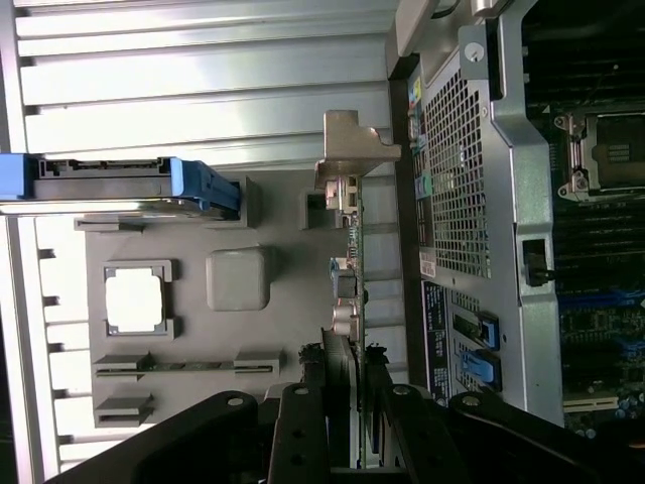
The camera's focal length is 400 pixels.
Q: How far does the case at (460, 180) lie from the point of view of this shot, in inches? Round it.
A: 9 in
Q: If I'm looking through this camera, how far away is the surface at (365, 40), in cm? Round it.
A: 32 cm
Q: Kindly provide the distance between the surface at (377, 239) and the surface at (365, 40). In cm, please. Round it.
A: 16 cm
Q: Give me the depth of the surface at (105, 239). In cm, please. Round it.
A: 32 cm
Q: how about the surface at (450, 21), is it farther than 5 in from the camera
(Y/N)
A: Y
